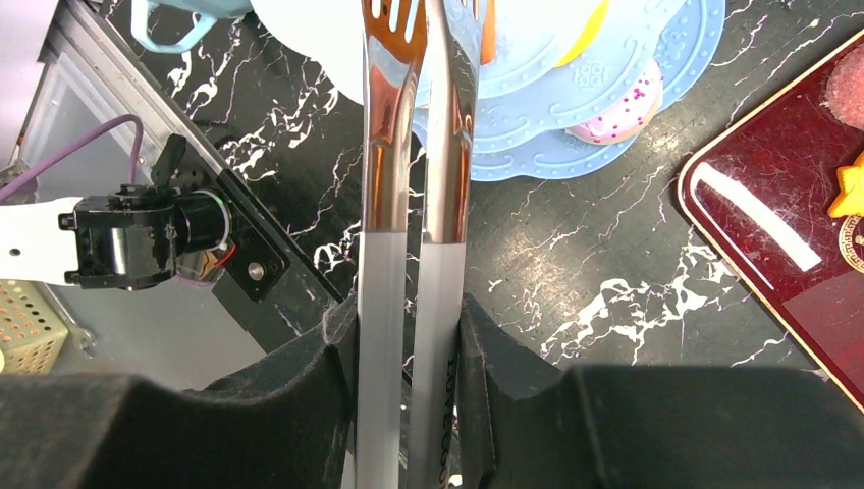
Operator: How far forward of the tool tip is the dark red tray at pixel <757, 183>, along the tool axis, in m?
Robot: About 0.142 m
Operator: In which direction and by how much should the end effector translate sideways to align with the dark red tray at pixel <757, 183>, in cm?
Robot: 23.3 cm to the right
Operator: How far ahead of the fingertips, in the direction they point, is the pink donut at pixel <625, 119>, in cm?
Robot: About 16.4 cm
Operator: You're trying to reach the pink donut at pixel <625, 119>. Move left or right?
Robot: Right
